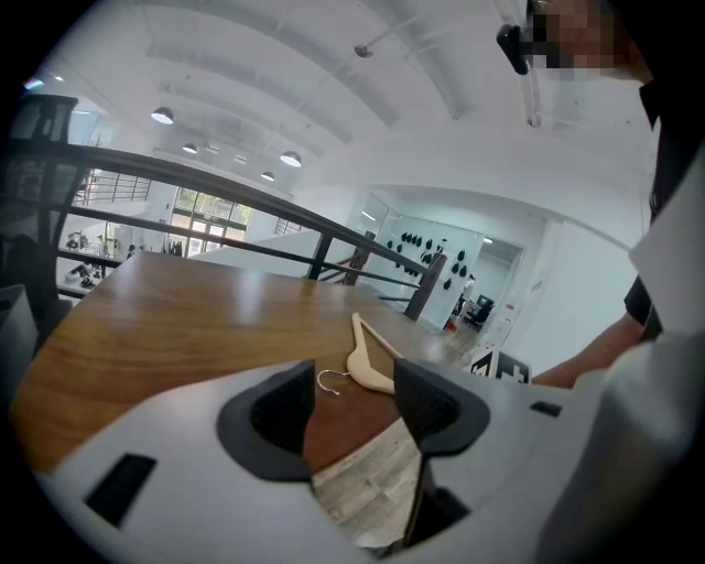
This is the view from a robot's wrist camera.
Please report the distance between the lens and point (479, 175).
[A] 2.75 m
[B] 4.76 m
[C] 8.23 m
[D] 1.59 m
D
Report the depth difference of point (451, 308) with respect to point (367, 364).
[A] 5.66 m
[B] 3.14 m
B
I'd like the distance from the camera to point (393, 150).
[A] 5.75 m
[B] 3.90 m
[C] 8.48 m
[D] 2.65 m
D
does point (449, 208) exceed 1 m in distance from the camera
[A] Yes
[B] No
A
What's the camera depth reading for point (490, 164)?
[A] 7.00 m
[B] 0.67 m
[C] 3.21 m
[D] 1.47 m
D
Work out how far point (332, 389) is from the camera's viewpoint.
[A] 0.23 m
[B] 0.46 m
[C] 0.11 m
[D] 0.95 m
A
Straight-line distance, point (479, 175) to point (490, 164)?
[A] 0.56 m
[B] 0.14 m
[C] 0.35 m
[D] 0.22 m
D
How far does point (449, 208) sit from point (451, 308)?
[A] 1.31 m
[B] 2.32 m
B
